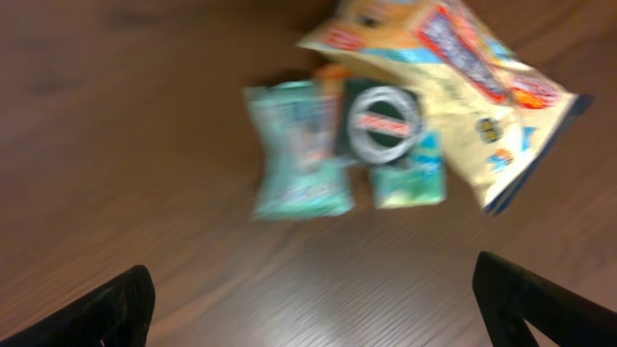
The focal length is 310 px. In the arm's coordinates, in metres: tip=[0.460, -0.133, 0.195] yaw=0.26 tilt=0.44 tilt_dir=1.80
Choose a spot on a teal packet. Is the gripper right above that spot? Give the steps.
Teal packet: pixel (305, 192)
Where the gripper would land: (304, 213)
Error right in the picture ≈ 0.000 m
Error up in the picture ≈ 0.020 m
Picture right, in the arm's axes = (cos(yaw), sin(yaw)) = (cos(0.26), sin(0.26)) = (0.966, 0.257)
Picture up, in the arm's axes = (-sin(yaw), cos(yaw)) = (-0.257, 0.966)
Move = error right × picture right + error up × picture up = 0.000 × (0.966, 0.257) + 0.020 × (-0.257, 0.966) = (-0.005, 0.019) m
Goal = tip + move = (0.460, -0.133) + (-0.005, 0.019) = (0.455, -0.114) m
Distance to move = √((-0.005)² + 0.019²) = 0.01965 m
Lined up (within 0.02 m)? 0.01965 < 0.02, so yes
